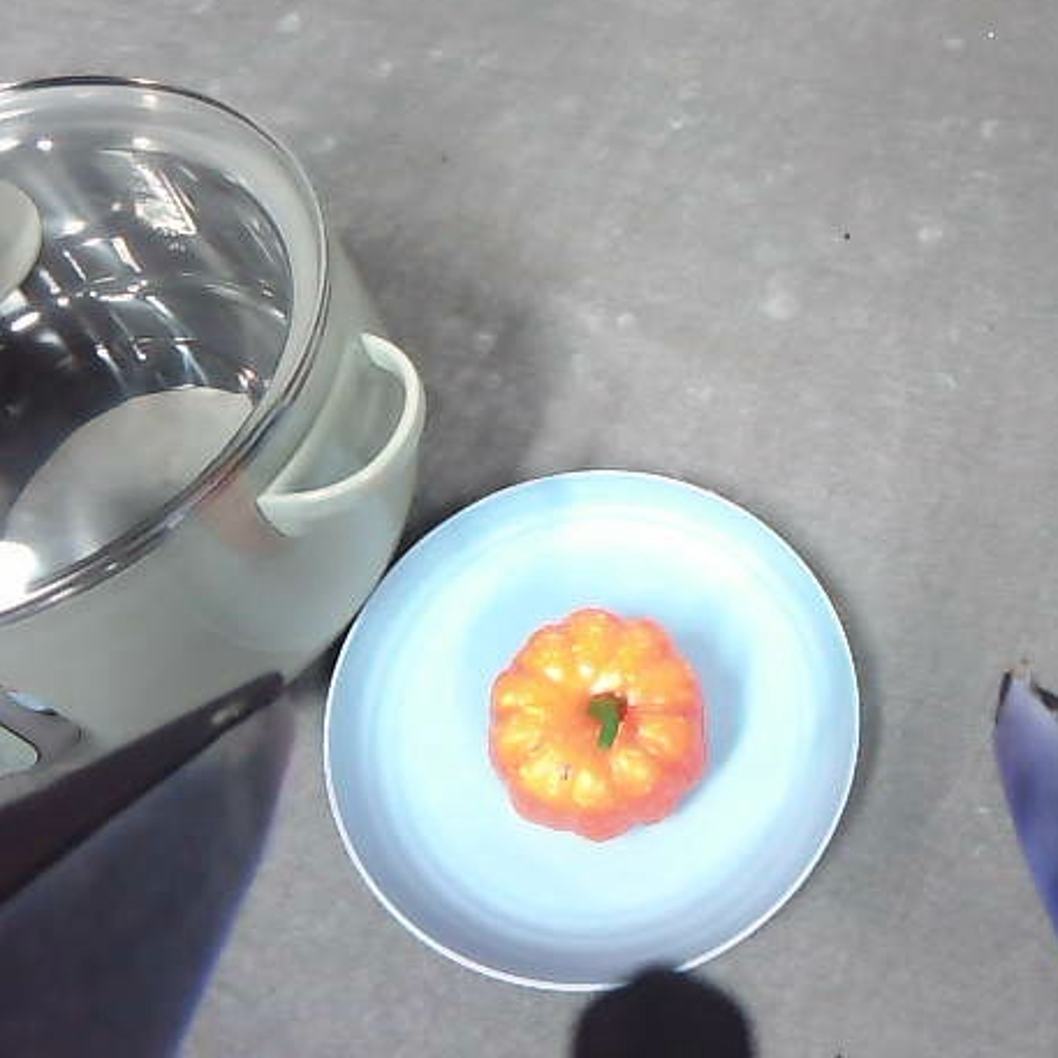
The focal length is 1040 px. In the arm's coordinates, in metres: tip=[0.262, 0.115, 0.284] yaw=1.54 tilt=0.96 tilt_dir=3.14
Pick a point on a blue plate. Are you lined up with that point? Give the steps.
Blue plate: pixel (522, 901)
Going straight down, the gripper lands at: (664, 1013)
Gap right in the picture ≈ -0.052 m
Gap up in the picture ≈ 0.034 m
Picture right, in the arm's axes = (cos(yaw), sin(yaw)) = (cos(1.54), sin(1.54)) = (0.031, 1.000)
Picture up, in the arm's axes = (-sin(yaw), cos(yaw)) = (-1.000, 0.031)
Move = gap right × picture right + gap up × picture up = -0.052 × (0.031, 1.000) + 0.034 × (-1.000, 0.031) = (-0.036, -0.051) m
Target = tip + move = (0.262, 0.115) + (-0.036, -0.051) = (0.226, 0.064) m
Length of the move = √((-0.036)² + (-0.051)²) = 0.062 m
Lined up (within 0.02 m)? 0.062 ≥ 0.02, so no
